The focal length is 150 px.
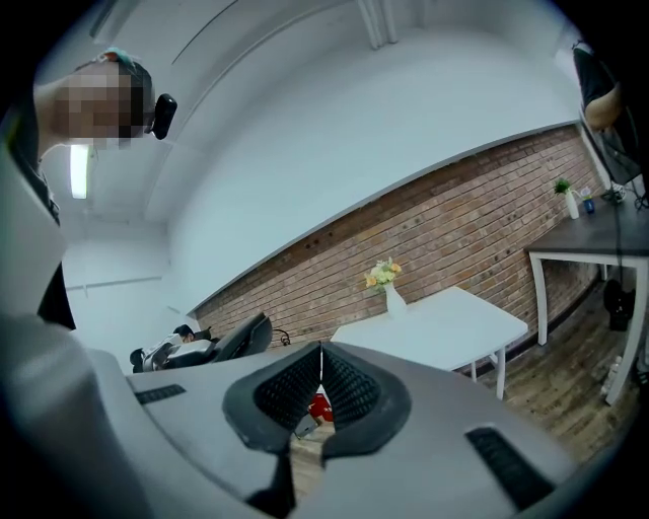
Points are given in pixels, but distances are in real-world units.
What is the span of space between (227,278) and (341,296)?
1.033 m

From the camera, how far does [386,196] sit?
2.770ft

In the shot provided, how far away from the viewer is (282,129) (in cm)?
94.2

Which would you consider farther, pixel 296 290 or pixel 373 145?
pixel 296 290

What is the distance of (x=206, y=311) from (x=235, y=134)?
86.68 inches

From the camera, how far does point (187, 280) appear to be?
1663mm

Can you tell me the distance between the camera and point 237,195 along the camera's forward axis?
114.0 cm

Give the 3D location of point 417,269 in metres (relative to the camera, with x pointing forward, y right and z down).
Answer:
(0.807, 0.538, 0.029)

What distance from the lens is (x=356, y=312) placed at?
37.88 inches

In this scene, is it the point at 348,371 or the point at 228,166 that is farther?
the point at 228,166

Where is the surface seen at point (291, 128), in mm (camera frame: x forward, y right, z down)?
(913, -246, -1020)

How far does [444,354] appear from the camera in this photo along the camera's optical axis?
33.4 centimetres

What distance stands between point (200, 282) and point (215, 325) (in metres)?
0.640

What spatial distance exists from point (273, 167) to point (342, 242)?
754 millimetres

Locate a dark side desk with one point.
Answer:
(598, 239)

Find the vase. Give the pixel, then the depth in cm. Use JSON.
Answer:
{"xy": [397, 304], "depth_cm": 72.0}

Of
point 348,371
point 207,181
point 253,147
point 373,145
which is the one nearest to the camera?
point 348,371

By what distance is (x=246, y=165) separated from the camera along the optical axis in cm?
108.9

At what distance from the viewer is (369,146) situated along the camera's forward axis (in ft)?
2.400
